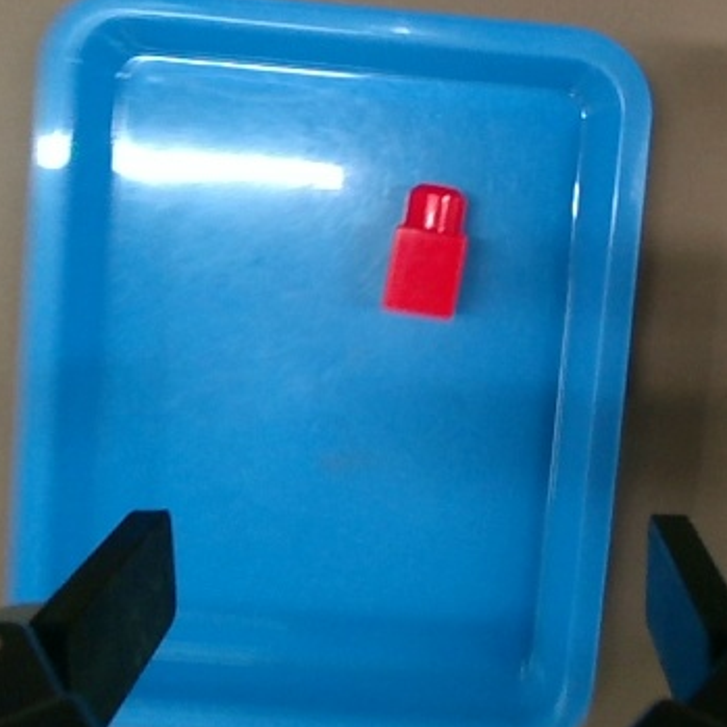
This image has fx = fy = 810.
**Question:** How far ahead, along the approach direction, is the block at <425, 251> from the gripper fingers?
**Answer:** Around 18.9 cm.

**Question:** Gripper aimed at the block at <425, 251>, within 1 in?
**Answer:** No.

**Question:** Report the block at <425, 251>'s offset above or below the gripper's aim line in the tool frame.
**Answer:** Up by 4.8 cm.

